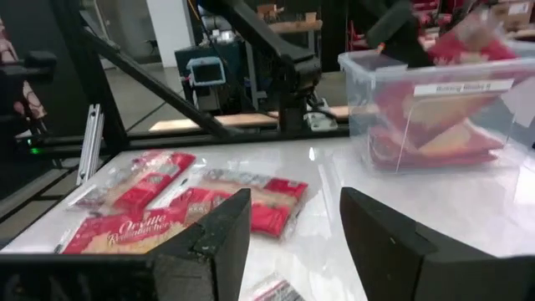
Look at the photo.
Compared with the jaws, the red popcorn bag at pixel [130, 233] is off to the left.
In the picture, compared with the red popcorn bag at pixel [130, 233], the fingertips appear higher.
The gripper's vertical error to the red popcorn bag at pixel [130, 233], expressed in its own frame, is 13.1 cm down.
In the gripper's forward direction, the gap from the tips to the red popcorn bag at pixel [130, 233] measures 14.6 cm.
